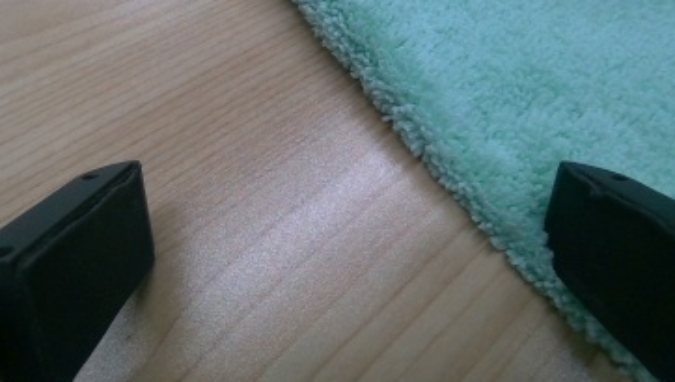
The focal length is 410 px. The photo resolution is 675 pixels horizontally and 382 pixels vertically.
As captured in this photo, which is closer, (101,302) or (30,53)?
(101,302)

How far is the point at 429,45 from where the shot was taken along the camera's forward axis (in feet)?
0.345

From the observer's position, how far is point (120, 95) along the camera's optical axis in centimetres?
11.0

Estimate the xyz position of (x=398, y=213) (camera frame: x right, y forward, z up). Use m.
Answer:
(0.015, 0.102, -0.006)

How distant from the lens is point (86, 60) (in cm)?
11.4

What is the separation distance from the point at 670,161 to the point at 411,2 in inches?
2.96

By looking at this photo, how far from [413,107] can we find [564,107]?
0.039 metres

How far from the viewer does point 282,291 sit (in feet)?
0.305

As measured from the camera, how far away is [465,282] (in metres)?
0.097

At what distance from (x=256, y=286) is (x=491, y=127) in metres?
0.067

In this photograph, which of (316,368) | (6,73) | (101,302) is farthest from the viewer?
(6,73)

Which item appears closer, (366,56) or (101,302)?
(101,302)

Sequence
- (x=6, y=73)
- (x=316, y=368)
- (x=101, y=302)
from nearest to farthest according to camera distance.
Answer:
(x=101, y=302)
(x=316, y=368)
(x=6, y=73)

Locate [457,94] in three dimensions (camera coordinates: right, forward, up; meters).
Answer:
(0.030, 0.100, 0.024)

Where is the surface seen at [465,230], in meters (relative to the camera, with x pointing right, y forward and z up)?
(0.031, 0.099, -0.009)

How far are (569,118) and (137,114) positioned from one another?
0.112m

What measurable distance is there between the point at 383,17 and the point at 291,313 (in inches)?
3.07

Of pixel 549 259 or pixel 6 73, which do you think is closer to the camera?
pixel 549 259

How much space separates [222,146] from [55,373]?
0.063 meters

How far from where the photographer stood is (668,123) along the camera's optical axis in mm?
103

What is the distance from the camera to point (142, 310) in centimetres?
8.9

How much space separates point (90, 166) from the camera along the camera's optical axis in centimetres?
10.1

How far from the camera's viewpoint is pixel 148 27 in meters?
0.119
